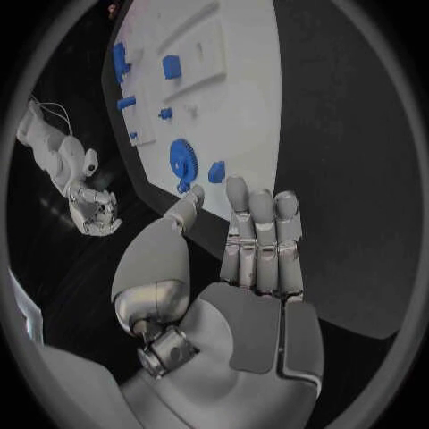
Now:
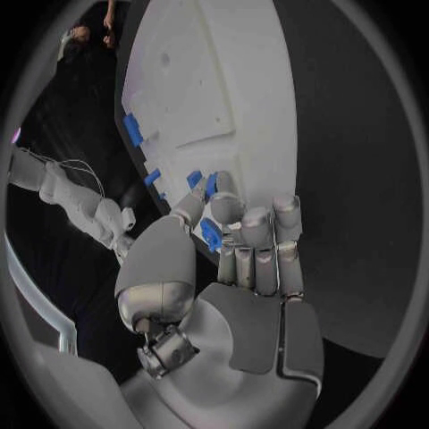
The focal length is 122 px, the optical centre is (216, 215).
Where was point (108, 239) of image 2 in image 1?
[64, 182]
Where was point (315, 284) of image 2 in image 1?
[323, 201]
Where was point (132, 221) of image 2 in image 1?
[94, 163]
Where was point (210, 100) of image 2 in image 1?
out of view
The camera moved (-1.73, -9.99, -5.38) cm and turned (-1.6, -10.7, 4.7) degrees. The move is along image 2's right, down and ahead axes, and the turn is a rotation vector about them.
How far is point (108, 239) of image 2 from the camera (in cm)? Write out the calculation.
Match in image 1: (64, 182)
Lens distortion: too large to triangulate
Depth by eye ≈ 27.4 cm
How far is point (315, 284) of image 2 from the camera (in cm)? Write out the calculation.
Match in image 1: (323, 201)
Lens distortion: too large to triangulate
Depth by eye ≈ 12.5 cm
